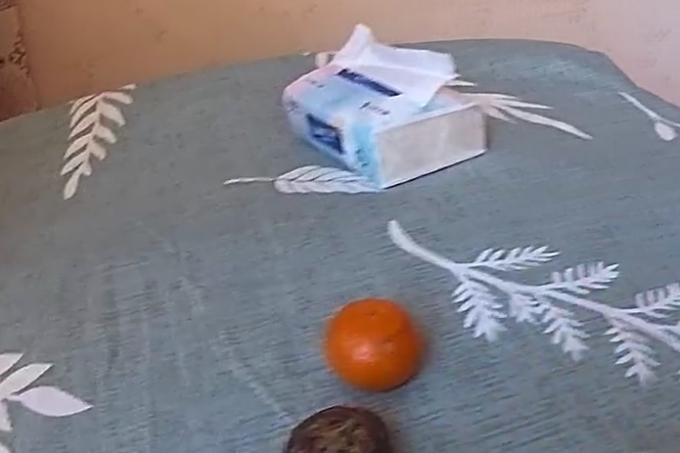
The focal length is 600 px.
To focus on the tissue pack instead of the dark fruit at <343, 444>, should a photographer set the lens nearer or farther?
farther
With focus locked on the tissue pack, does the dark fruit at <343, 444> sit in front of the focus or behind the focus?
in front of the focus
